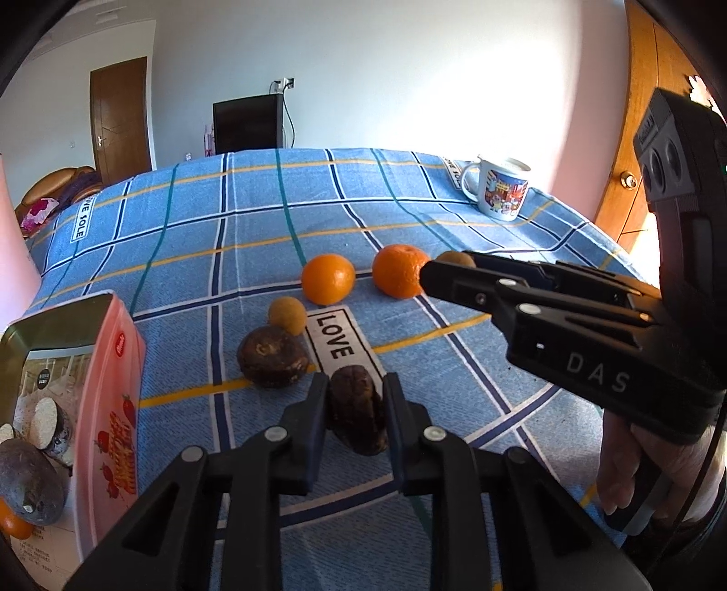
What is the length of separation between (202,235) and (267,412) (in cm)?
22.6

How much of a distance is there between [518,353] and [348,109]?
1511 mm

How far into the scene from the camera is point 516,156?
868 mm

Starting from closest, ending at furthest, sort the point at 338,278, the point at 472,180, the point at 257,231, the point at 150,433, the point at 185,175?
the point at 150,433
the point at 338,278
the point at 257,231
the point at 185,175
the point at 472,180

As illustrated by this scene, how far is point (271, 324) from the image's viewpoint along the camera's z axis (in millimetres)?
162

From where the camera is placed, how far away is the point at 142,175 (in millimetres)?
282

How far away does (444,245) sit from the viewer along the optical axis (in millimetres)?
285

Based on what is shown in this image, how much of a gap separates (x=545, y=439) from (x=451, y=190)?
16.26 inches

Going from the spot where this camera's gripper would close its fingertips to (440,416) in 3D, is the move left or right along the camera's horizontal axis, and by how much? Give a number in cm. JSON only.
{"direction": "right", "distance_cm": 4.7}

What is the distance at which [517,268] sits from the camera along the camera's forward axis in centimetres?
13.0

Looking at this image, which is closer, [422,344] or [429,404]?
[429,404]

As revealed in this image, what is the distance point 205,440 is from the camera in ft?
0.375

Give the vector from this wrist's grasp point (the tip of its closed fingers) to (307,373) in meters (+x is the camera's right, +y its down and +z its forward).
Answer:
(-0.027, 0.001, 0.025)

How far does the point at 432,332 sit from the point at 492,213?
32.1cm

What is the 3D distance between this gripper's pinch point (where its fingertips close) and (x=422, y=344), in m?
0.069

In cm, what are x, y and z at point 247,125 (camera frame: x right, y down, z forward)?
(-67.0, -115.2, 135.1)

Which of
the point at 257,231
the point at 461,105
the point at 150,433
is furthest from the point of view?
the point at 461,105

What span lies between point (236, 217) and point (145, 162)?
4.372m

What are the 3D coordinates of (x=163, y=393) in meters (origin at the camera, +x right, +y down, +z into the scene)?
(-0.113, 0.048, 0.130)

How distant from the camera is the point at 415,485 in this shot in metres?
0.065

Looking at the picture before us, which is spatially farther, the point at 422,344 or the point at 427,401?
the point at 422,344

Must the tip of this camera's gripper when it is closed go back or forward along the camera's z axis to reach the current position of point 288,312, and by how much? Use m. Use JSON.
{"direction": "forward", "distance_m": 0.033}

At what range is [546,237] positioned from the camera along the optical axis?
0.356 m

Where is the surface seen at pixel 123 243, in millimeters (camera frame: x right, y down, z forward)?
(-283, -82, 243)

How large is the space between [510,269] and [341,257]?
0.115 m

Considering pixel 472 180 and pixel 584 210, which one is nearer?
pixel 472 180

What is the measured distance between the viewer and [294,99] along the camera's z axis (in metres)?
1.272
